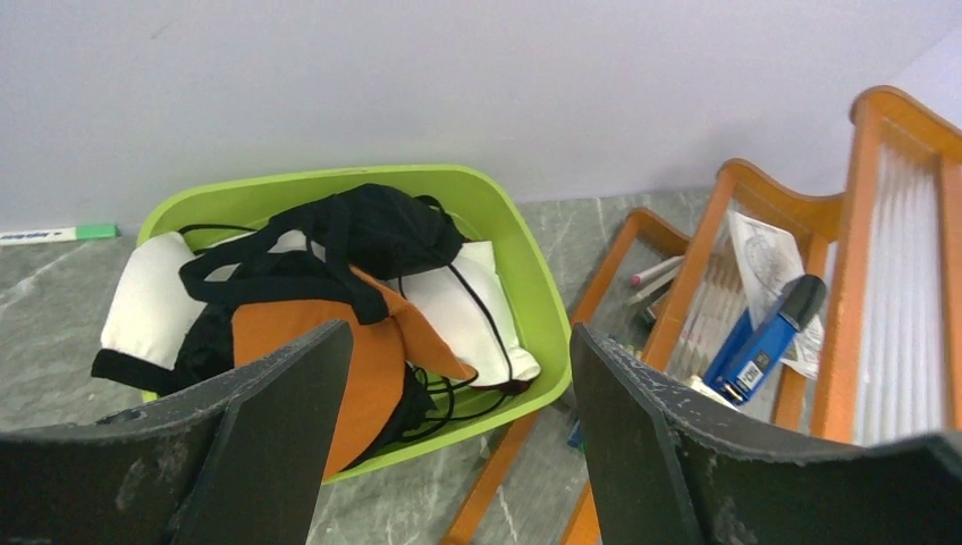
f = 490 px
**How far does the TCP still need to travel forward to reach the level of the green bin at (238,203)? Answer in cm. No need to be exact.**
26 centimetres

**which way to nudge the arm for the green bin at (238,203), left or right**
left

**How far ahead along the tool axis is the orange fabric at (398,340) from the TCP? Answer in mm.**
102 millimetres

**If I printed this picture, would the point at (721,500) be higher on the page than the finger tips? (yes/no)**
no

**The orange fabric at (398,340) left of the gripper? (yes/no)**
yes

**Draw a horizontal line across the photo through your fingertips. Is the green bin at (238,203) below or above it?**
above

